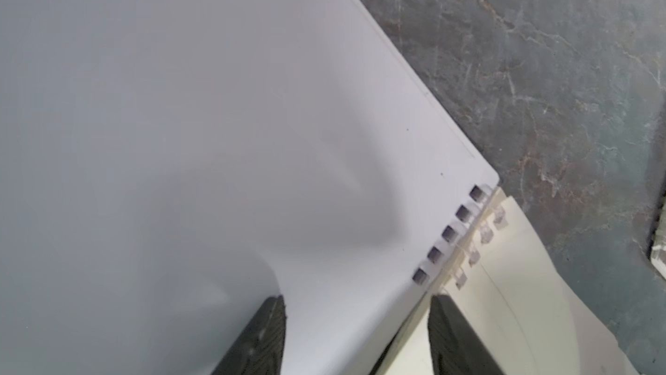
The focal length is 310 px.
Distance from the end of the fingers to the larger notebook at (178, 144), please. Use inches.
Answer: My estimate: 2.7 in.
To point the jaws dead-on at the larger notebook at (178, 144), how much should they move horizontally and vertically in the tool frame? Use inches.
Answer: You'd move 1.8 in left and 2.0 in up.
